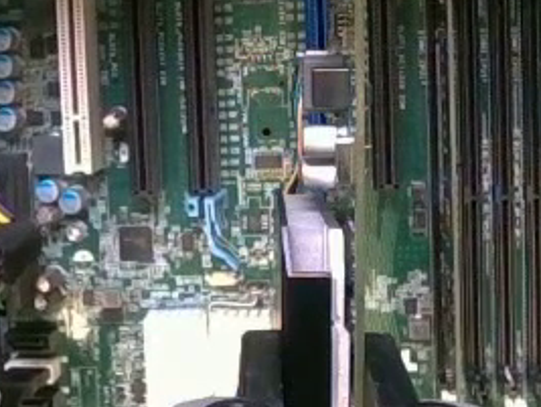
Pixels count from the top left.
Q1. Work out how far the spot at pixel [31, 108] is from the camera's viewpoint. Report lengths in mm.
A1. 273 millimetres

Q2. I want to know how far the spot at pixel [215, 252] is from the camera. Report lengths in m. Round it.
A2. 0.28 metres

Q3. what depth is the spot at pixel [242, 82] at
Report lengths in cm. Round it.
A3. 27 centimetres

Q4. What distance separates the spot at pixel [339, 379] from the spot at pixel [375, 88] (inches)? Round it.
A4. 5 inches

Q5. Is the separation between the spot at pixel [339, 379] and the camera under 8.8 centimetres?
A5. No

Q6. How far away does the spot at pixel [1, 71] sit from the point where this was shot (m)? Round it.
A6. 0.26 metres

